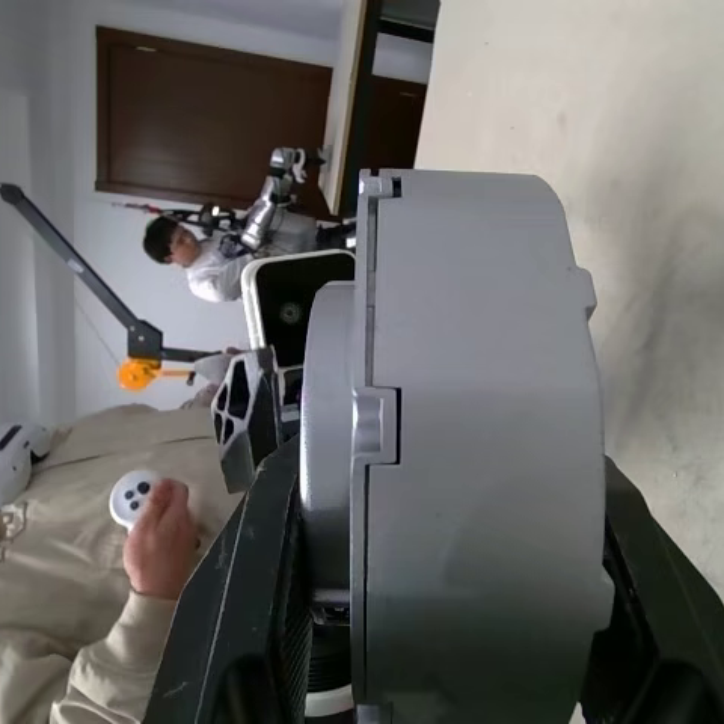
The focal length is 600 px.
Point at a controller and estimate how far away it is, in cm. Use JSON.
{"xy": [130, 493], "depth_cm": 51.2}
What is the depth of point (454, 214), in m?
0.07
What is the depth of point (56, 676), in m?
0.49
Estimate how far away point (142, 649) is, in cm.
46.7
